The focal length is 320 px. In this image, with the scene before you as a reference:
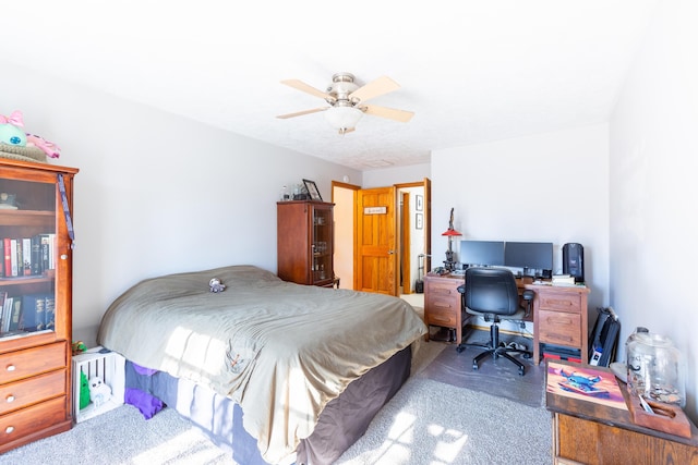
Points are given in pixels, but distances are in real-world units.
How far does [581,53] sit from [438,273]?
7.92ft

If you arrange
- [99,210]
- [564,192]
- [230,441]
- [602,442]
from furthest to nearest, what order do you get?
[564,192] → [99,210] → [230,441] → [602,442]

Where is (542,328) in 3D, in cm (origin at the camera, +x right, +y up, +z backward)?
(189, -94, -309)

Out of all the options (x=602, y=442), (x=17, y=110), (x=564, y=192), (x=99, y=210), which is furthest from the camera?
(x=564, y=192)

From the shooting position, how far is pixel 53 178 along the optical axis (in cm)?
198

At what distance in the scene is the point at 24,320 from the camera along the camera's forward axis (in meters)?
1.95

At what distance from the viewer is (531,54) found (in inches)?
79.9

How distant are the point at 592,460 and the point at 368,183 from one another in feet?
17.1

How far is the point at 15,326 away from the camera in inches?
75.5

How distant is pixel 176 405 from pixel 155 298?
0.86 m

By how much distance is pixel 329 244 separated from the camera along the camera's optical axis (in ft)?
14.6

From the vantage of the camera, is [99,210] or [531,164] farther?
[531,164]

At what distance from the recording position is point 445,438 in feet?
6.36

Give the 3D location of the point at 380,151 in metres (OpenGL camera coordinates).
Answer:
(0.44, 1.15, -4.52)

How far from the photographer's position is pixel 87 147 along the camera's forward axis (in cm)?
254

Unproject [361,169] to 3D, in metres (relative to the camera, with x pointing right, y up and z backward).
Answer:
(0.23, 1.17, -5.86)

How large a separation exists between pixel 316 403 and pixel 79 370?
181 cm

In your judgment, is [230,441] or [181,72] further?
[181,72]

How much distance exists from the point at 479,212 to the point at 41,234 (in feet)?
13.7

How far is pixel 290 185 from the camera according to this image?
4.39 m

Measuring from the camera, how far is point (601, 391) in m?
1.15

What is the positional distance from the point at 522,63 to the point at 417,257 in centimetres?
486

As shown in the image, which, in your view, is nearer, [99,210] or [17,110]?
[17,110]
